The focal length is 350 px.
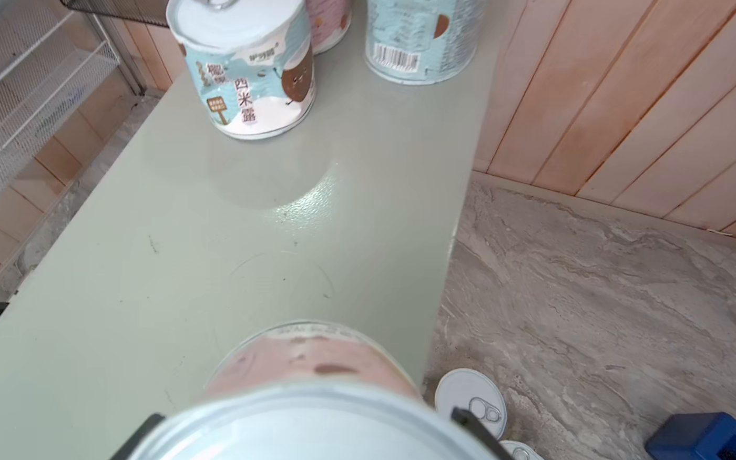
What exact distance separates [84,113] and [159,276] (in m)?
0.735

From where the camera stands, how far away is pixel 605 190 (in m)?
0.639

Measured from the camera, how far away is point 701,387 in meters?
0.515

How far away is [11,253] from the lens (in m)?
0.574

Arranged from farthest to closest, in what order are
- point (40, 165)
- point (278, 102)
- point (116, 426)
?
point (40, 165) > point (278, 102) > point (116, 426)

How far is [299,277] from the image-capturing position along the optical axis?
0.173 metres

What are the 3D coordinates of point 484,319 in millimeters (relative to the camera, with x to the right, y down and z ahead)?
(156, 117, 534)

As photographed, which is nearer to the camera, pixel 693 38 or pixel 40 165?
pixel 693 38

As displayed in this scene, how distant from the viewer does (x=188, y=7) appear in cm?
17.7

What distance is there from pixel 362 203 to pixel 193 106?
0.137m

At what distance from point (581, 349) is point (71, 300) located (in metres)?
0.572

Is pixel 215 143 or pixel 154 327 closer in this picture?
pixel 154 327

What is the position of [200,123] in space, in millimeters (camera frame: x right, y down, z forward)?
(-112, -67, 218)

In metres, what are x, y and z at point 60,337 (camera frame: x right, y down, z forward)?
(-0.154, 0.051, 0.151)

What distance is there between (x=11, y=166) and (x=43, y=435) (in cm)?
54.3

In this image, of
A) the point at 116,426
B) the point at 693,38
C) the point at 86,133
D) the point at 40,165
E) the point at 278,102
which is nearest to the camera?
the point at 116,426

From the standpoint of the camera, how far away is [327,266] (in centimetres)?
17.6

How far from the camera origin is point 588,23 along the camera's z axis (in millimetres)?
465

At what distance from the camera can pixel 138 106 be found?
0.717 metres

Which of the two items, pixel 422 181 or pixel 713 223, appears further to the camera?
pixel 713 223

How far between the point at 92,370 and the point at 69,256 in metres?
0.066

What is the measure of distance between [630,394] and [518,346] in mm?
127

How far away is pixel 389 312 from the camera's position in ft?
0.551
